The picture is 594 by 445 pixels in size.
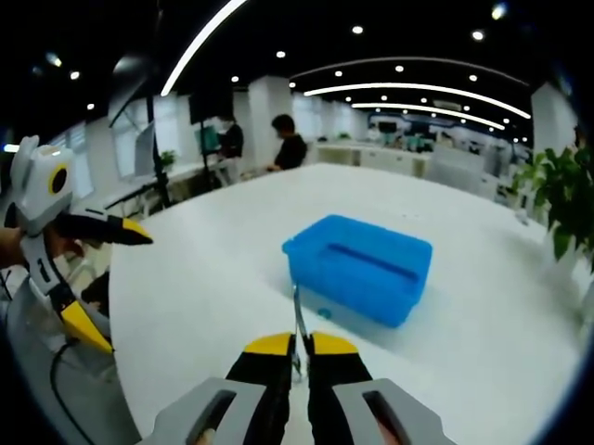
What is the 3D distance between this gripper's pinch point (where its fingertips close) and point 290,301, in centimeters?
10.6

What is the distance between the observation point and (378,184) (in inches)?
27.13

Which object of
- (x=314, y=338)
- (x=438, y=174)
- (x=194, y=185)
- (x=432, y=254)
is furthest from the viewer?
(x=194, y=185)

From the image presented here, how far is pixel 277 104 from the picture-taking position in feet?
10.625

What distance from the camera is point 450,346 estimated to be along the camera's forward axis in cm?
14.0

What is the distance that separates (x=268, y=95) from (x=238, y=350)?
406.7cm

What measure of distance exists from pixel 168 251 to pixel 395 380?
434 millimetres

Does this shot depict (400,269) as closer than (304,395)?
No

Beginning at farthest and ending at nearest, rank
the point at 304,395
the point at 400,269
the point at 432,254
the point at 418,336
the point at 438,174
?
the point at 438,174
the point at 432,254
the point at 400,269
the point at 418,336
the point at 304,395

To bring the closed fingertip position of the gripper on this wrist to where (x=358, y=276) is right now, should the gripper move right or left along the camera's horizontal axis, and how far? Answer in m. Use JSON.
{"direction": "right", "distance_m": 0.054}

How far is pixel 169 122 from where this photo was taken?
9.363 ft

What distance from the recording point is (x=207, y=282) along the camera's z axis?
0.263 meters

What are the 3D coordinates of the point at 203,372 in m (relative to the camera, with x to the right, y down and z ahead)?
(-0.095, 0.133, 0.141)

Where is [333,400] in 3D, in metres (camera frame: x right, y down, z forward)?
(0.011, 0.052, 0.046)

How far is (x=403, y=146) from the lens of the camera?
4.196 meters

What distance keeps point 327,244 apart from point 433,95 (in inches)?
223.06

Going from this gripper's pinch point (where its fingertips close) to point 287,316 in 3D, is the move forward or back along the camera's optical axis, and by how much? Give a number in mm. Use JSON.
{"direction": "forward", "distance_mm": 84}

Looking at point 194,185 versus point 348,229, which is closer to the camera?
point 348,229

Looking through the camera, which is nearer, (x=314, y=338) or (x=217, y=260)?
(x=314, y=338)

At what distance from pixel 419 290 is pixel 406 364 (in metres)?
0.076

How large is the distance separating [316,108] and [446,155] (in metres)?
4.984

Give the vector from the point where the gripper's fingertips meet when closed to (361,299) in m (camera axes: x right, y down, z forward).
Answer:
(0.061, 0.006, 0.069)

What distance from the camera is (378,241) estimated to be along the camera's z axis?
0.901 ft

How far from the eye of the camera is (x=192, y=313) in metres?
0.209

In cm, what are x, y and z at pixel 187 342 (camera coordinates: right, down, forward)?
(-12.7, 11.9, 17.0)

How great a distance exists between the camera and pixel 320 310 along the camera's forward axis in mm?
215

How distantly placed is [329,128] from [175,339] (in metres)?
6.233
